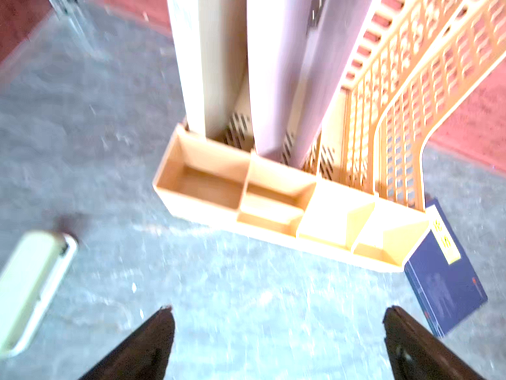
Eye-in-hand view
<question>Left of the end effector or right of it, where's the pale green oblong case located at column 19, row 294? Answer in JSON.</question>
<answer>{"answer": "left"}</answer>
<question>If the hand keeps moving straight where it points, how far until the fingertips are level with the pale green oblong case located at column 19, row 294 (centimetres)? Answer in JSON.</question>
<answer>{"answer_cm": 7.5}</answer>
